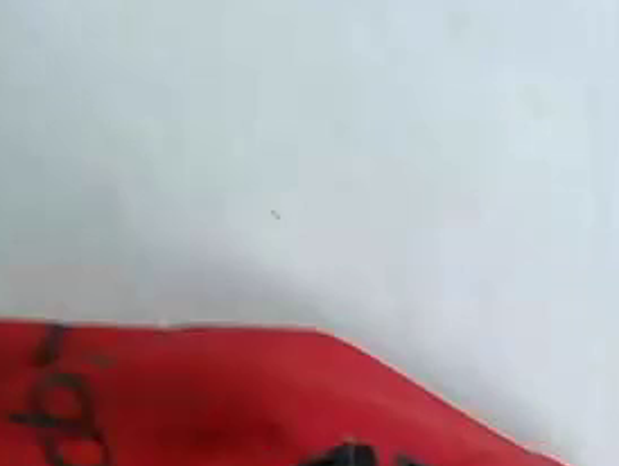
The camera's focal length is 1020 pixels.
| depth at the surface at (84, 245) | 0.218m |
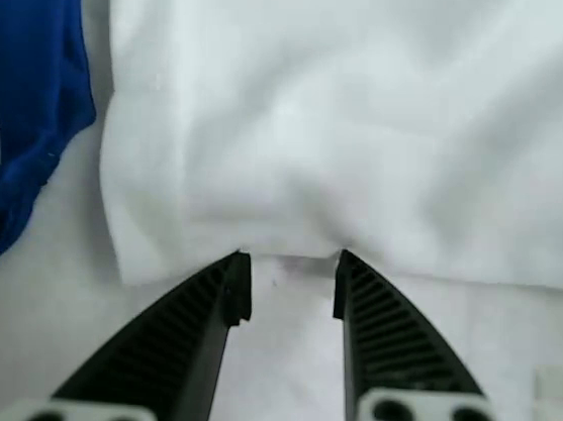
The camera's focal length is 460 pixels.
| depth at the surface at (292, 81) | 0.131m |
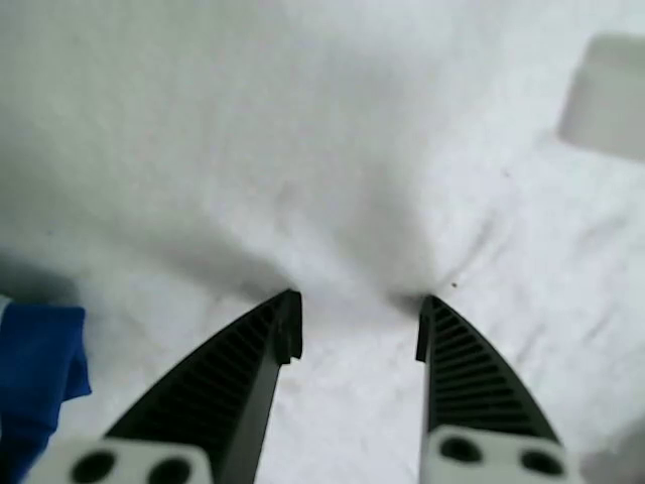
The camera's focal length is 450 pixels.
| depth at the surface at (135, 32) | 0.085m |
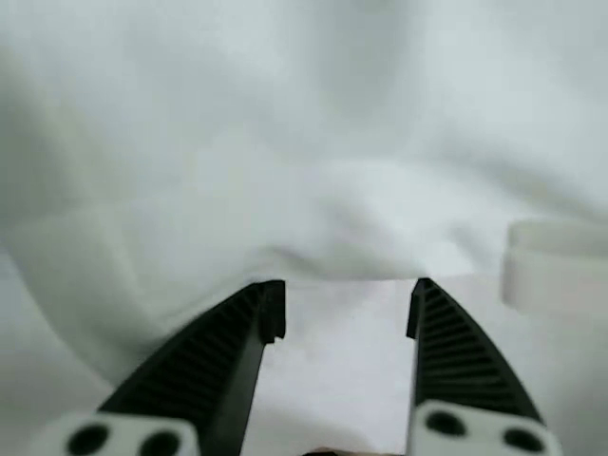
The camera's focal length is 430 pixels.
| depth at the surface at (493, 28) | 0.103m |
